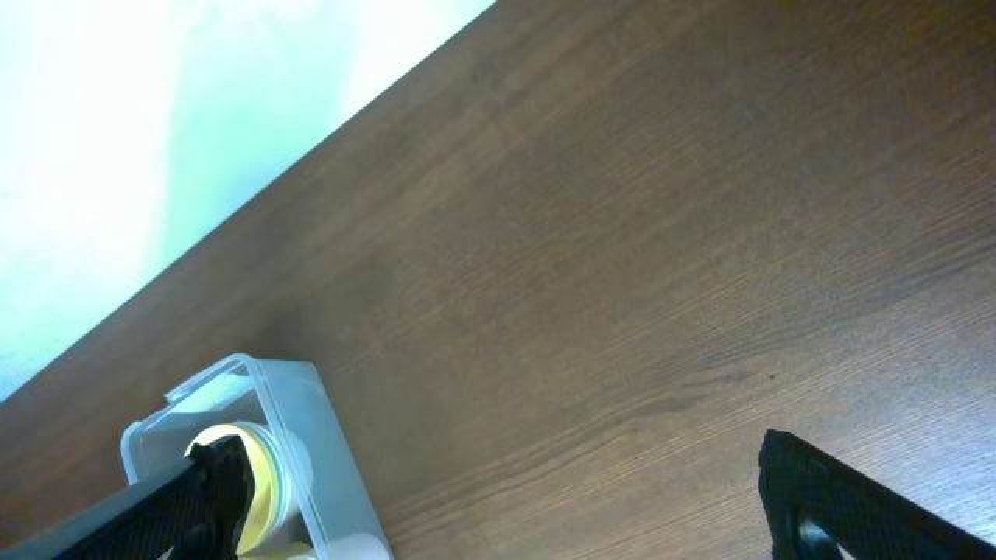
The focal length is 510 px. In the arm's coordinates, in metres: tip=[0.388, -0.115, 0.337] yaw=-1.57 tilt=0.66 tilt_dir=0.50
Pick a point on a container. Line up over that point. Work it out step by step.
Container: pixel (260, 391)
Where the gripper would land: (642, 375)
Gap right in the picture ≈ -0.315 m
Gap up in the picture ≈ -0.017 m
Picture right, in the arm's axes = (cos(yaw), sin(yaw)) = (cos(-1.57), sin(-1.57)) = (0.001, -1.000)
Picture up, in the arm's axes = (-sin(yaw), cos(yaw)) = (1.000, 0.001)
Move = gap right * picture right + gap up * picture up = -0.315 * (0.001, -1.000) + (-0.017) * (1.000, 0.001) = (-0.017, 0.315) m
Target = tip + move = (0.388, -0.115) + (-0.017, 0.315) = (0.371, 0.200) m
Length of the move = sqrt((-0.017)^2 + 0.315^2) = 0.315 m
Lined up to begin with (within 0.02 m)? 0.315 >= 0.02, so no
